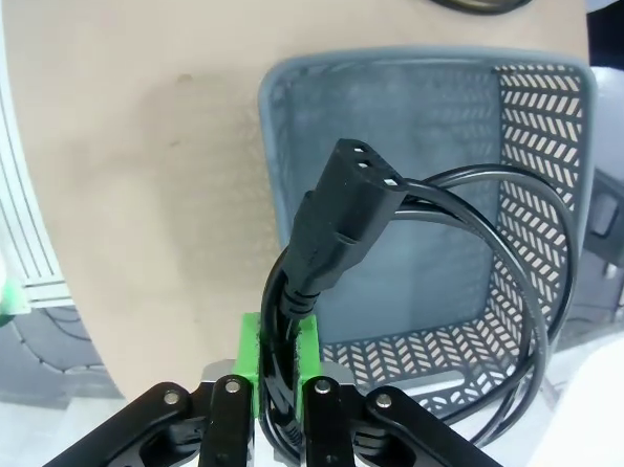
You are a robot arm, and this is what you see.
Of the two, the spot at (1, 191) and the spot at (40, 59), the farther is the spot at (1, 191).
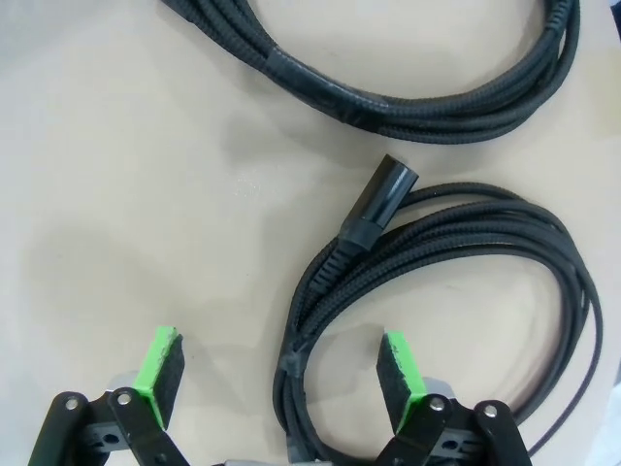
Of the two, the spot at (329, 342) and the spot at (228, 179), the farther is the spot at (329, 342).
